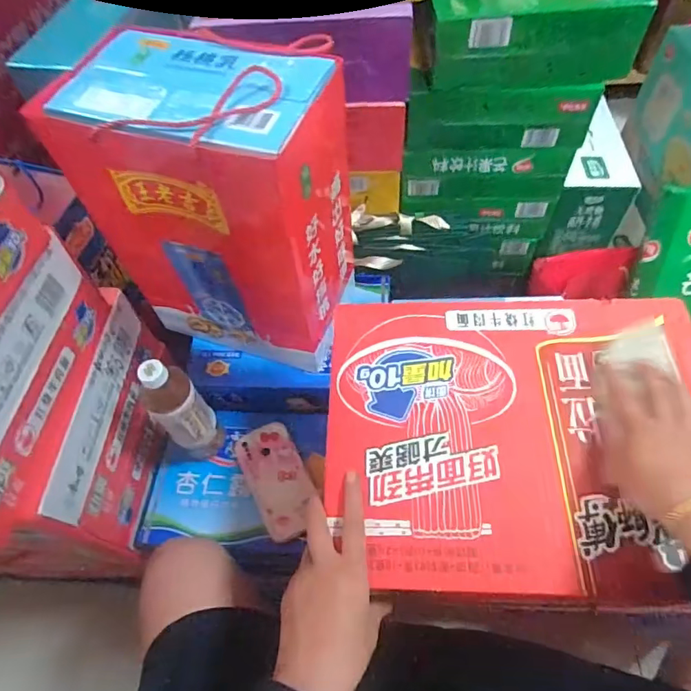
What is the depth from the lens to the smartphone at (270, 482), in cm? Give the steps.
Edge pixels: (256, 429), (302, 535)
True span across the view ≈ 16.4 cm
Apparent span = √((302 - 256)² + (535 - 429)²) = 116 px
Focal length ≈ 490 px
Distance = focal length × true span / apparent span = 490 × 16.4 / 116 = 69.3 cm
